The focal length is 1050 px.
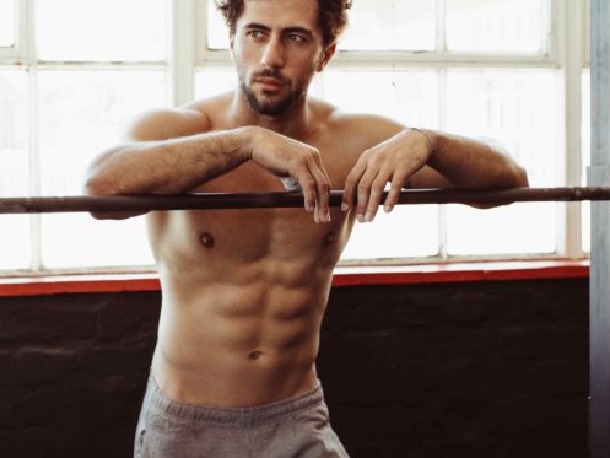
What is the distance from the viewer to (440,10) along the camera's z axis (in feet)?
9.73

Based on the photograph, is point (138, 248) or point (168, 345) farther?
point (138, 248)

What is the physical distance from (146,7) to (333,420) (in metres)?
1.19

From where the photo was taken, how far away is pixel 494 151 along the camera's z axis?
6.32 feet

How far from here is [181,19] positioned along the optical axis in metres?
2.70

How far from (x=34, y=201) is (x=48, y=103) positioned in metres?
1.23

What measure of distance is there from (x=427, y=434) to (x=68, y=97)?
4.30 feet

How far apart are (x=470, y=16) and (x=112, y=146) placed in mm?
1494

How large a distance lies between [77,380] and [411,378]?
2.91ft

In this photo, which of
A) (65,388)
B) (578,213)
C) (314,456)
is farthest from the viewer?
(578,213)

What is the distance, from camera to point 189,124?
211 cm

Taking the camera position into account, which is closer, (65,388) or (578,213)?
(65,388)

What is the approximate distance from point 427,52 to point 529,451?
3.73ft

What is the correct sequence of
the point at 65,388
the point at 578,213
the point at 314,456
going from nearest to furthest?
the point at 314,456 < the point at 65,388 < the point at 578,213

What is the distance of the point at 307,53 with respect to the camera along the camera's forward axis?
2.10 m

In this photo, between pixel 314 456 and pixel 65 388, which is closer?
pixel 314 456

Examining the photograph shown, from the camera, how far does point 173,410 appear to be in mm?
2050

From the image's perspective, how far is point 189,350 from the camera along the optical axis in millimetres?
2071

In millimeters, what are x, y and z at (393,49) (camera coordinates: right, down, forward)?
(240, -493, 2916)

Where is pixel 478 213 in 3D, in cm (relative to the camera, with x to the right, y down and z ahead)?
(49, -5, 304)

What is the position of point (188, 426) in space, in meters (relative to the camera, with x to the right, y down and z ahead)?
(-0.23, 0.38, 2.04)

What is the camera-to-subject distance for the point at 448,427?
290 cm

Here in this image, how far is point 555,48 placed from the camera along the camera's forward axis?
3.07 meters
